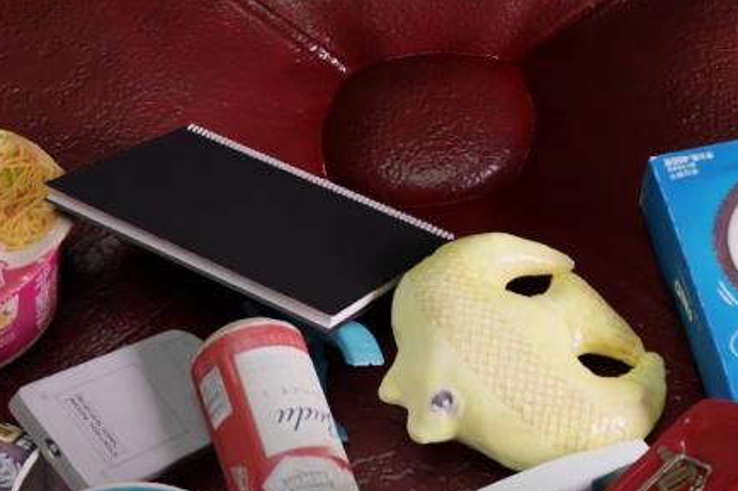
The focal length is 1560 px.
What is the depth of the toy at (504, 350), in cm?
87.7
